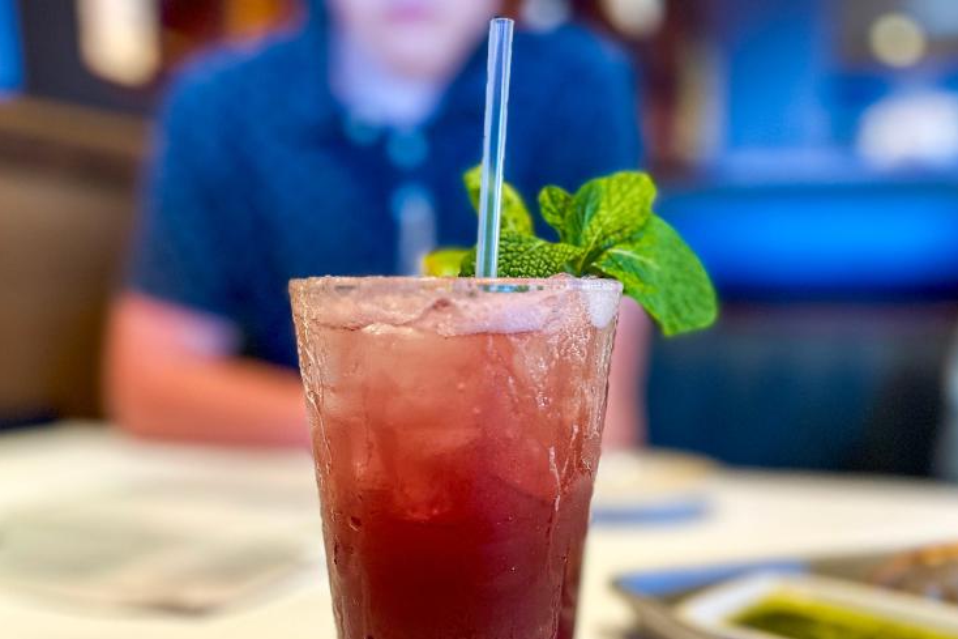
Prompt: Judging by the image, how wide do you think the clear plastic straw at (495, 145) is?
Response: About 0.6 centimeters.

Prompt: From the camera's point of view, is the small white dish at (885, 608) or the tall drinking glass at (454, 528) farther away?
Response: The small white dish.

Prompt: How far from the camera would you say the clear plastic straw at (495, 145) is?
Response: About 40.2 centimeters.

